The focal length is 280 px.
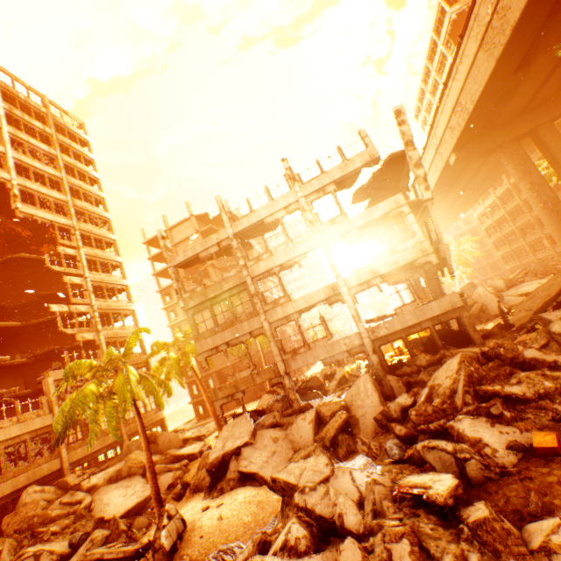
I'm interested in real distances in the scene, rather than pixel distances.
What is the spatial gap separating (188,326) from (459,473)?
2738 centimetres

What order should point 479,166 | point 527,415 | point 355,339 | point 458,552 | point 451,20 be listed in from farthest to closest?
1. point 451,20
2. point 479,166
3. point 355,339
4. point 527,415
5. point 458,552

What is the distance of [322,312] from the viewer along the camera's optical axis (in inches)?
2589

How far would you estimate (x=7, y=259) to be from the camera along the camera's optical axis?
25.0 metres

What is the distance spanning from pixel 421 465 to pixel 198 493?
40.0 feet

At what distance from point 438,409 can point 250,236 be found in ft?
48.9

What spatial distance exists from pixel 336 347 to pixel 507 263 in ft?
187

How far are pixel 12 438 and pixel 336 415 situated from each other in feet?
67.4

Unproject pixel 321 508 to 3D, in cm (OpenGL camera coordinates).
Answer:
(77, -432, -531)

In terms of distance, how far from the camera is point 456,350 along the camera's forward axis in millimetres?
12523

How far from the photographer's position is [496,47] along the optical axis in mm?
16578

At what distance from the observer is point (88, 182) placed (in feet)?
111

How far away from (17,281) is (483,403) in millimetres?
39539

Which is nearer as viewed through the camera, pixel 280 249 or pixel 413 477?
pixel 413 477

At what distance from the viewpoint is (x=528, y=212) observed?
42562 mm

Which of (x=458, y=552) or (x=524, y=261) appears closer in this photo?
(x=458, y=552)

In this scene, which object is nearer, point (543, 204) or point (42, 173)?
point (543, 204)

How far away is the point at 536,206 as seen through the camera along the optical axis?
80.6ft

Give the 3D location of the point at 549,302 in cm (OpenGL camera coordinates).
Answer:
(1206, -100, -1259)

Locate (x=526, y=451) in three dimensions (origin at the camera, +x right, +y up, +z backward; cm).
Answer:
(529, -369, -604)

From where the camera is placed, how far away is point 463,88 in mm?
20594

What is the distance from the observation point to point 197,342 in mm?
18141

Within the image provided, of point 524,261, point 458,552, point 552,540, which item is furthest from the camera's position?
point 524,261
